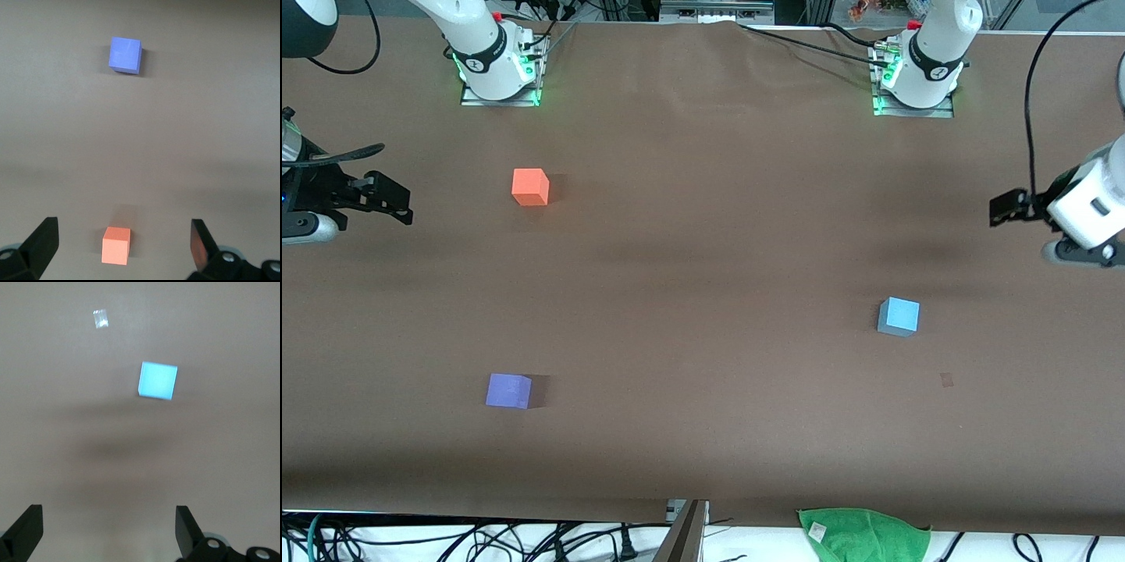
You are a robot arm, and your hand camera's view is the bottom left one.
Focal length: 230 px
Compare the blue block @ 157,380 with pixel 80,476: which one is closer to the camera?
blue block @ 157,380
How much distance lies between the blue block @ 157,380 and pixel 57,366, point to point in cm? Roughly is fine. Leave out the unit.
20
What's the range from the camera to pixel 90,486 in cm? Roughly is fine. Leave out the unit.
53
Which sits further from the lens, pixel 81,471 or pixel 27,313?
pixel 81,471
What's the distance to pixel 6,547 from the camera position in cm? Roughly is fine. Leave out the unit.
10
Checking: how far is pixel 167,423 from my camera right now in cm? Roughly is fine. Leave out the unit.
50
